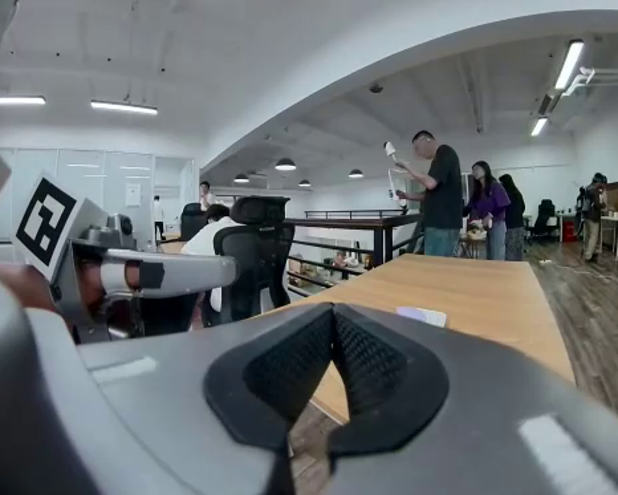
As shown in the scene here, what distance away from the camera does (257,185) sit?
21.641 feet

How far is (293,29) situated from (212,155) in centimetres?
289.3

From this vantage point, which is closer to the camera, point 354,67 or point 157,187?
point 354,67

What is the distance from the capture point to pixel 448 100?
3.08 meters

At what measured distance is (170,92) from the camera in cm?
317.5

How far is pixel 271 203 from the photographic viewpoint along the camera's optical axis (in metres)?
1.02

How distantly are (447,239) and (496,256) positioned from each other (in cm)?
100.4

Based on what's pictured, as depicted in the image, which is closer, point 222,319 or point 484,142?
point 222,319

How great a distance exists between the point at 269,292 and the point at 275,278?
94 mm

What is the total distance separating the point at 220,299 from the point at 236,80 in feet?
12.45

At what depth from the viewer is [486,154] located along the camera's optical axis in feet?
13.46

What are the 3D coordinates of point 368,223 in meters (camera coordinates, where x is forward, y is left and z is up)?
(1.338, -0.408, 0.159)

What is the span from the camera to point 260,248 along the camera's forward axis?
1103mm

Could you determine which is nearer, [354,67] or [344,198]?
[354,67]

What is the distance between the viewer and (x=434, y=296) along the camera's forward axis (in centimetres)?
66.8

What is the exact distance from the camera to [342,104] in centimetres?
389.6

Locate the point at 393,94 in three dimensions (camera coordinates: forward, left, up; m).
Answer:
(3.301, -1.793, 3.285)
